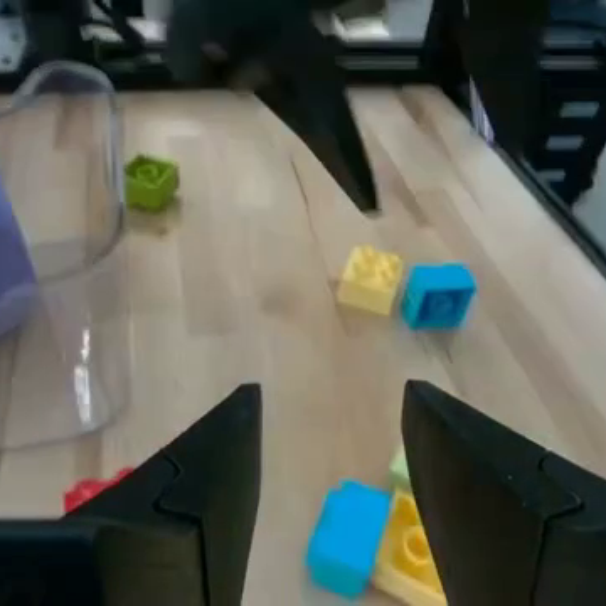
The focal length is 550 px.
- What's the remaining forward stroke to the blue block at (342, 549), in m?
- 0.06 metres
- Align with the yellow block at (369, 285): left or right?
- right
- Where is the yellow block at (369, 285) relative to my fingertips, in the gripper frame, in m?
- right 0.04 metres; down 0.04 metres; forward 0.20 metres
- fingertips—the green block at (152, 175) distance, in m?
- 0.30 metres
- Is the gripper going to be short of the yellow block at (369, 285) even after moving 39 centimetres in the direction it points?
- no
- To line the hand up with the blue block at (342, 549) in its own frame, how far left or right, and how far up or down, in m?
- right 0.01 metres; down 0.09 metres
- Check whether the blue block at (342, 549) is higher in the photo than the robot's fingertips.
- no
